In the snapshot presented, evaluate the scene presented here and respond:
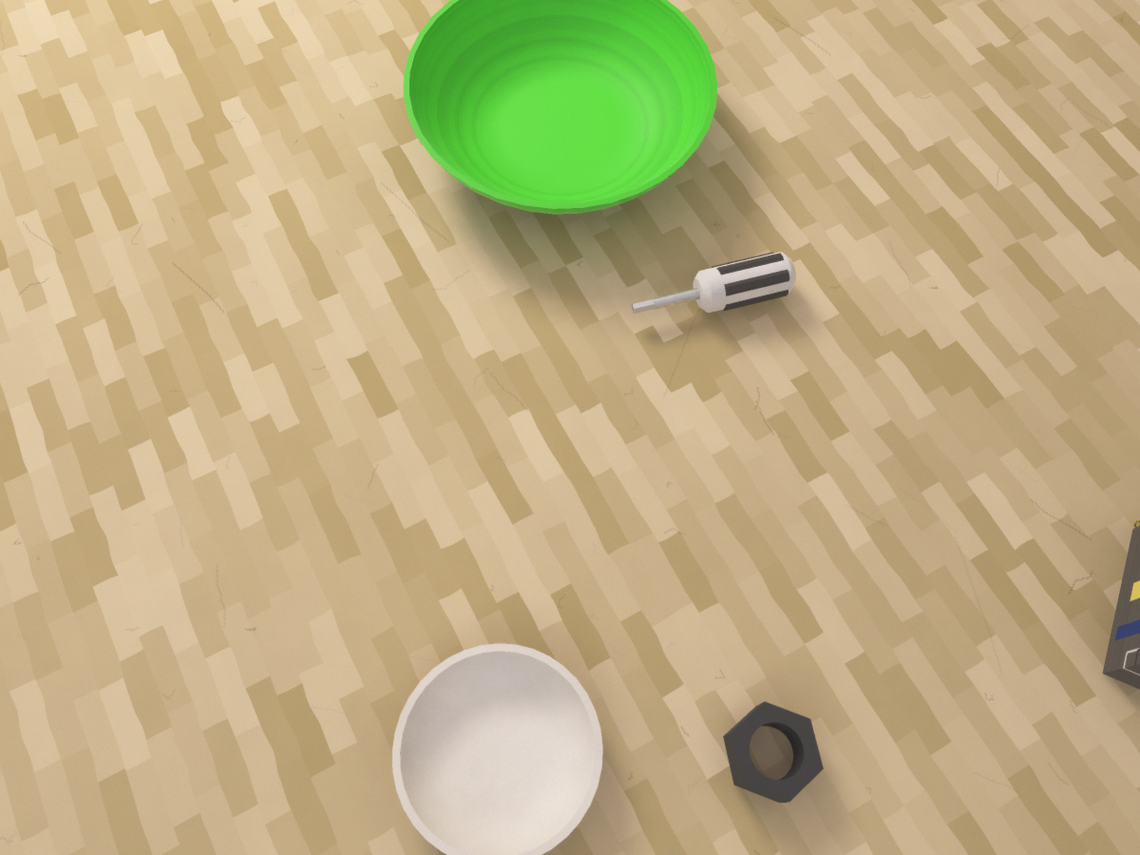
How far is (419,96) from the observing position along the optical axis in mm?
454

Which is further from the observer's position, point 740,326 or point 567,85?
point 567,85

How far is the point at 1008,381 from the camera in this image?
0.428 m

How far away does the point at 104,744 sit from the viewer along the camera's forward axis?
1.176 ft

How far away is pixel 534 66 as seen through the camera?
0.494 meters

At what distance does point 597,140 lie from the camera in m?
0.476

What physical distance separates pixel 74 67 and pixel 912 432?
1.580 feet

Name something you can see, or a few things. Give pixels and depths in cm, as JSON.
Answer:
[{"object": "nut", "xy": [798, 741], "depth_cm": 35.0}, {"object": "screwdriver", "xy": [733, 284], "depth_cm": 42.2}]

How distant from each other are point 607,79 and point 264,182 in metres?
0.191

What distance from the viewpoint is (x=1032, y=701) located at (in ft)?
1.214

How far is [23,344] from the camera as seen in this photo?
0.428 m

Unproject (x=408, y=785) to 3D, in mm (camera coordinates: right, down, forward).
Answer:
(-61, 135, 339)

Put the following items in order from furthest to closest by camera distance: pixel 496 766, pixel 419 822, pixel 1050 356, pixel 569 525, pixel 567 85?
pixel 567 85 > pixel 1050 356 > pixel 569 525 > pixel 496 766 > pixel 419 822

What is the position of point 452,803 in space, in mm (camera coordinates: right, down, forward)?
(-45, 145, 347)

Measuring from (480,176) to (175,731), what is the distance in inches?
11.35

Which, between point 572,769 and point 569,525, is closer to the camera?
point 572,769

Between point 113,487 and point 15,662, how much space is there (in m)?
0.080

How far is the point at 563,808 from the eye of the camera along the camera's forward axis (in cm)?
34.2
